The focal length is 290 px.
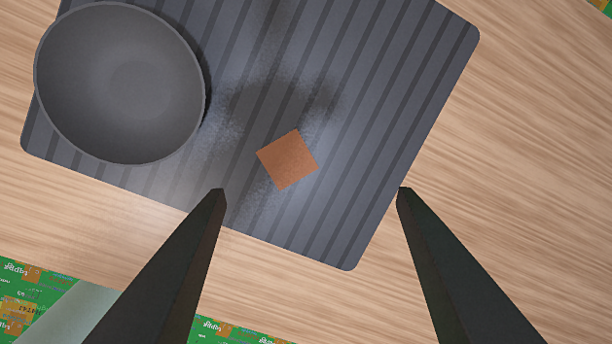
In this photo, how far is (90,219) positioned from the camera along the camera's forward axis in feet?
1.28

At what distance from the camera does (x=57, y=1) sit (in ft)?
1.08

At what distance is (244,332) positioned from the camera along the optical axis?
142.3 centimetres

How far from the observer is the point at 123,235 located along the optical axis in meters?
0.40

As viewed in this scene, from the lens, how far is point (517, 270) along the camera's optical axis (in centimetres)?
49.4

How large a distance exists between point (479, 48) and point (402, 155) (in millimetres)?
176

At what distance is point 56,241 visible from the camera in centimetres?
39.2

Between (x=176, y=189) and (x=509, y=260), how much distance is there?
53.5 centimetres

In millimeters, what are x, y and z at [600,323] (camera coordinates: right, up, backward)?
(553, -283, -545)

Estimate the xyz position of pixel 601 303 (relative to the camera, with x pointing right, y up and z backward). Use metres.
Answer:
(0.543, -0.242, -0.534)

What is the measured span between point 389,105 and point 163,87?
0.954 feet

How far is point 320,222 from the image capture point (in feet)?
1.41

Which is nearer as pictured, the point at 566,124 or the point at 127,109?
the point at 127,109

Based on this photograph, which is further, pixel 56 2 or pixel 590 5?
pixel 590 5

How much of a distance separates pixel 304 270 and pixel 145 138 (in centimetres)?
28.6

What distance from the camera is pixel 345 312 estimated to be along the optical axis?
0.47 meters

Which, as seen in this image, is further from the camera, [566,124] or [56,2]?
[566,124]
